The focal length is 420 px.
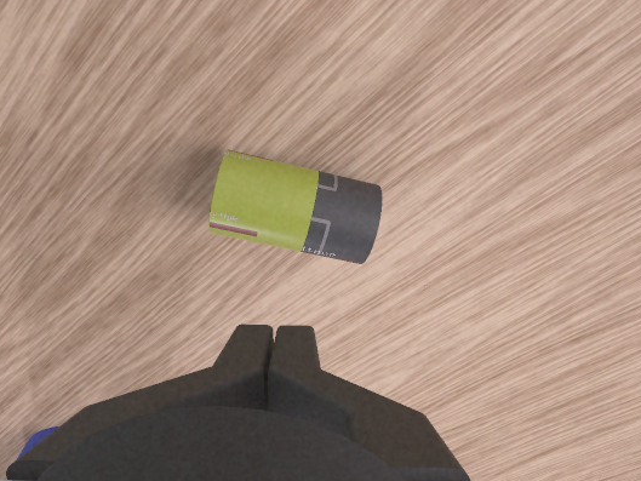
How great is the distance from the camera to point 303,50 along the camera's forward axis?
0.486 feet

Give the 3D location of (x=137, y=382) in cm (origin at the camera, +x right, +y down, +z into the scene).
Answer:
(-11.1, 8.6, 25.8)

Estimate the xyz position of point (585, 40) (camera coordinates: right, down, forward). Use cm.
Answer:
(9.3, -7.0, 14.5)

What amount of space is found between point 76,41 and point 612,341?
0.290m

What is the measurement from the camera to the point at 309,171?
0.159 meters

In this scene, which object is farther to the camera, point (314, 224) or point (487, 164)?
point (487, 164)

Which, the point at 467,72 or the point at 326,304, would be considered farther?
the point at 326,304

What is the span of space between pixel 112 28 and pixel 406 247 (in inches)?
5.77

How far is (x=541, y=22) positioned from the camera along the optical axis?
14.2cm

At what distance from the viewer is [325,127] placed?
6.47 inches

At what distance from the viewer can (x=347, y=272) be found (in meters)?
0.206

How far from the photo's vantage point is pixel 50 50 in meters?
0.150

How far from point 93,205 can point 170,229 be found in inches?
1.33

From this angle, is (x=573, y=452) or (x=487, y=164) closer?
(x=487, y=164)

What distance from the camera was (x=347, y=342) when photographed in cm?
23.5

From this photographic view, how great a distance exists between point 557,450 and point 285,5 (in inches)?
12.85

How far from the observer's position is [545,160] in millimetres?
171

